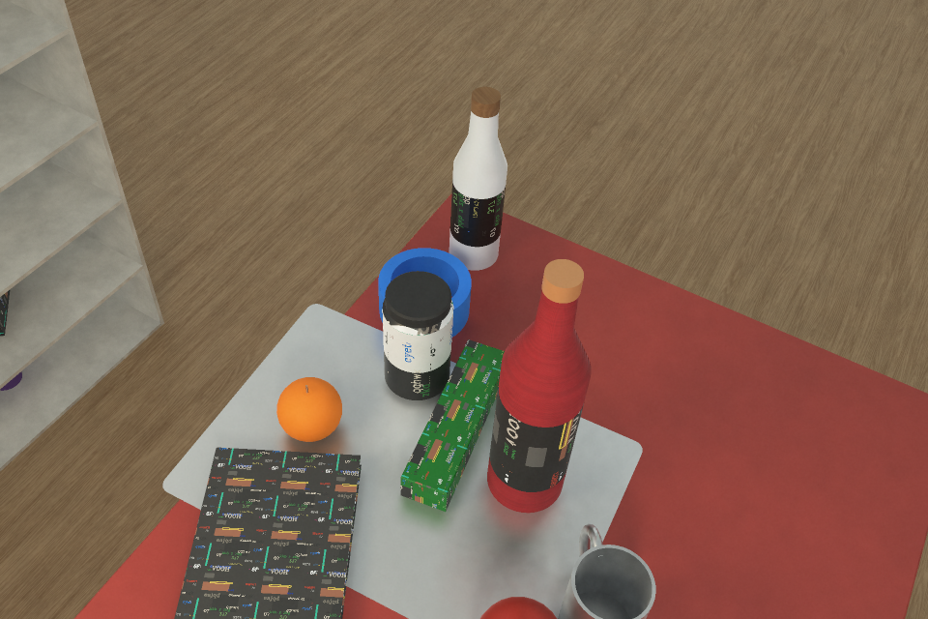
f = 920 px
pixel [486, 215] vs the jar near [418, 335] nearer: the jar near [418, 335]
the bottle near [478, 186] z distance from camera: 100.3 centimetres
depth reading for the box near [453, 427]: 91.5 centimetres
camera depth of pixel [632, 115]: 277.2 centimetres
